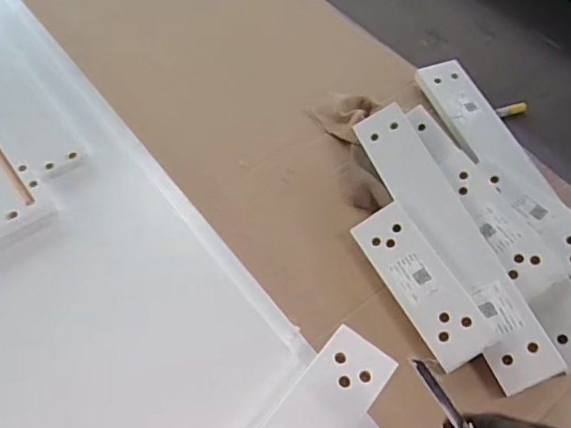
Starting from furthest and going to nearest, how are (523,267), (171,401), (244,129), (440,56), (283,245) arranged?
(440,56) → (244,129) → (283,245) → (523,267) → (171,401)

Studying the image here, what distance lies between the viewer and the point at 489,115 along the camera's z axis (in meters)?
0.800

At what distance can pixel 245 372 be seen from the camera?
571mm

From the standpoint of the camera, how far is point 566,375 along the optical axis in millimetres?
606

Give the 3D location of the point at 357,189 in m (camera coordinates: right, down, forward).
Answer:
(0.096, -0.033, 0.731)

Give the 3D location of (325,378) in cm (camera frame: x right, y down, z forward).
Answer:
(3.9, 16.1, 53.8)

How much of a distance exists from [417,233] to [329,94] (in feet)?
0.945

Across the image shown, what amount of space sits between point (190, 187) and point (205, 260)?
5.84 inches

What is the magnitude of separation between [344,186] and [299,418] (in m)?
0.322

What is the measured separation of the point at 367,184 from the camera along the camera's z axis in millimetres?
730

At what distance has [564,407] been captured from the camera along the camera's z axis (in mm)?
595

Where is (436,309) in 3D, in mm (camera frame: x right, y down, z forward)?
(170, 108, 618)

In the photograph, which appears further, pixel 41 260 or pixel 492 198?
pixel 492 198

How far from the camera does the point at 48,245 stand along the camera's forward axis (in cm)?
63.1

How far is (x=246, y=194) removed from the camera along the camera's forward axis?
73.8 cm

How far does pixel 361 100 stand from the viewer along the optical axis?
2.694 ft

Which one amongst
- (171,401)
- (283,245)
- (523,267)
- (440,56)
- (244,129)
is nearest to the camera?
(171,401)

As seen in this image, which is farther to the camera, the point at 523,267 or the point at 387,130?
the point at 387,130

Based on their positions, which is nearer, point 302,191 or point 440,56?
point 302,191

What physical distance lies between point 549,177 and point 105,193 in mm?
601

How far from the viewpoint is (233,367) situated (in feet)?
1.896

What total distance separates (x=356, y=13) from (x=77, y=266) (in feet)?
2.204

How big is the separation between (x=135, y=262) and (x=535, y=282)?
1.500 ft
